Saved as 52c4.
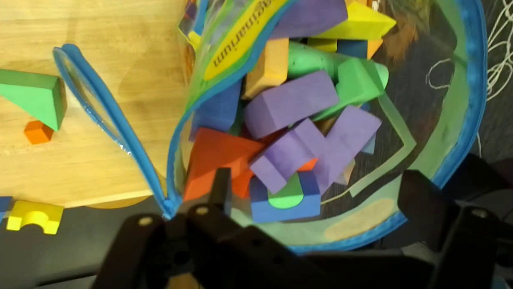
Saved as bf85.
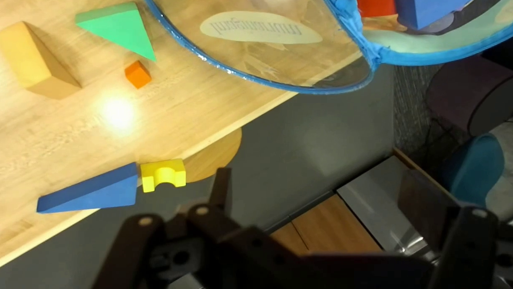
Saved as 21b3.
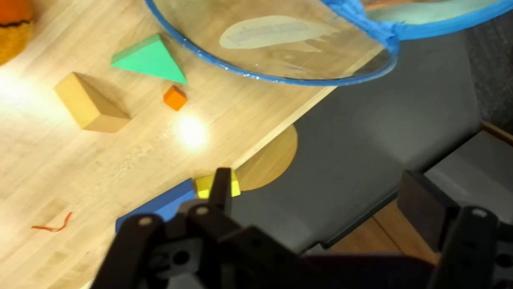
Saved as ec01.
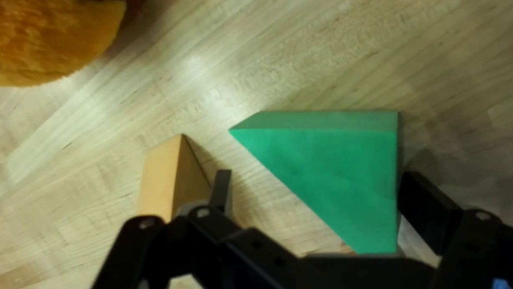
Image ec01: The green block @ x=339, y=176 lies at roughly 0.134 m from the camera.
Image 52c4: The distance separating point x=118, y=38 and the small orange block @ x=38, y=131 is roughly 0.185 m.
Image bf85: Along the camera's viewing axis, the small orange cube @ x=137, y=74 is 0.440 m out.
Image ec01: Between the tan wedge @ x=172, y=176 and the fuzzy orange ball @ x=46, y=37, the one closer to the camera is the fuzzy orange ball.
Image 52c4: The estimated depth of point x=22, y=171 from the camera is 0.522 m.
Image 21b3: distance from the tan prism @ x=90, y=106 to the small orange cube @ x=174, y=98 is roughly 0.114 m
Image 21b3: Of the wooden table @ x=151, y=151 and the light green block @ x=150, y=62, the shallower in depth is the light green block.
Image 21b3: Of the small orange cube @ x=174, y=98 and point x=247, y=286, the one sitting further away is the small orange cube @ x=174, y=98.
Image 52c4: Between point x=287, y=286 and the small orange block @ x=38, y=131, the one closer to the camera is point x=287, y=286.
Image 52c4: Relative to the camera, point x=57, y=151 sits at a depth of 0.513 m.
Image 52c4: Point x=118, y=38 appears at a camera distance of 0.422 m.
